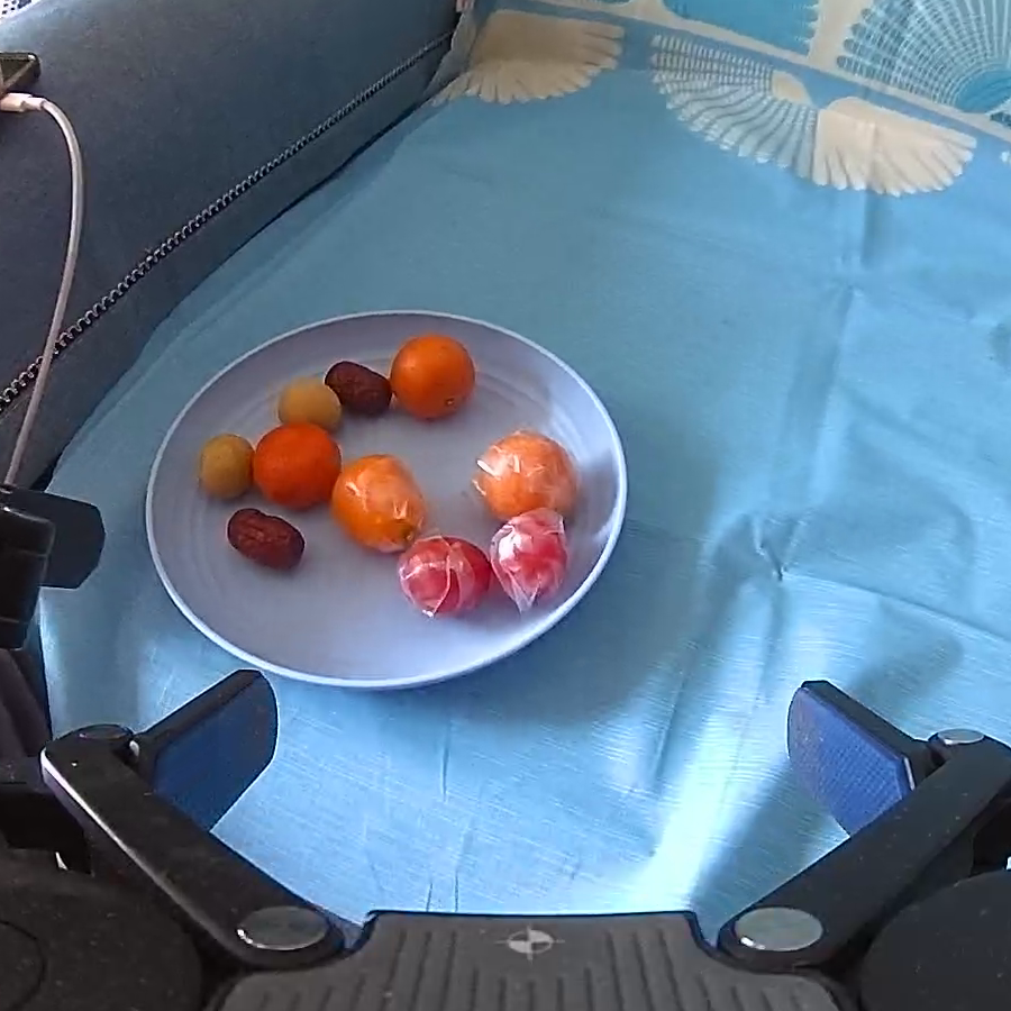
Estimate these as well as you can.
Dragging a cursor across the photo from the right edge to the left edge, which would it pass first, the red fruit near (443,574) or the small tan round fruit near (225,462)?
=> The red fruit
Suppose a half-photo thumbnail must exclude the orange near (293,457). Which half, right or left, should it show?
=> Right
For a vector drawn from the small tan round fruit near (225,462) to the red fruit near (443,574) in image coordinates, does its horizontal component point right or left?
=> Right
If someone blew on the orange near (293,457) from the side facing the middle of the photo, which way would it drift in the image, right or left?
=> Left
